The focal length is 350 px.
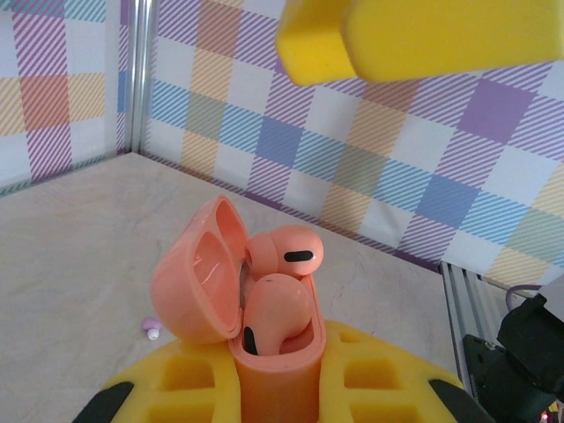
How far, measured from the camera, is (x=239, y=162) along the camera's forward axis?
0.77 metres

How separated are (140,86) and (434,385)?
821 mm

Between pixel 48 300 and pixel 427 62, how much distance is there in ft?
1.49

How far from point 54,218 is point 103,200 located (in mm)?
89

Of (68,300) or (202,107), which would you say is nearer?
(68,300)

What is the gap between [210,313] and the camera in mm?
63

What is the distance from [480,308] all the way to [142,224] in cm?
58.6

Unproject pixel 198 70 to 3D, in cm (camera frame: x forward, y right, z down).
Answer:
(72.1, -16.4, -29.7)

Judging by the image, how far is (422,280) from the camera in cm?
62.3

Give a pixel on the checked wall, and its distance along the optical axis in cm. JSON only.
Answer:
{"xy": [397, 168], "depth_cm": 66.6}

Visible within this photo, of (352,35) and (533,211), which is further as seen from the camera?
(533,211)

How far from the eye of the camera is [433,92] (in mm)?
599

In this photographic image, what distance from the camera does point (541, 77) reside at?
54.3 centimetres

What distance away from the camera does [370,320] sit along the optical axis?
0.49m

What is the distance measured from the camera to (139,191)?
0.65 meters

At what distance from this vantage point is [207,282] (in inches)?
3.05

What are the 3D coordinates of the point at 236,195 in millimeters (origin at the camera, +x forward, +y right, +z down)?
(731, -85, -37)

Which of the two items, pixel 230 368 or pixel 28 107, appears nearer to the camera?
pixel 230 368
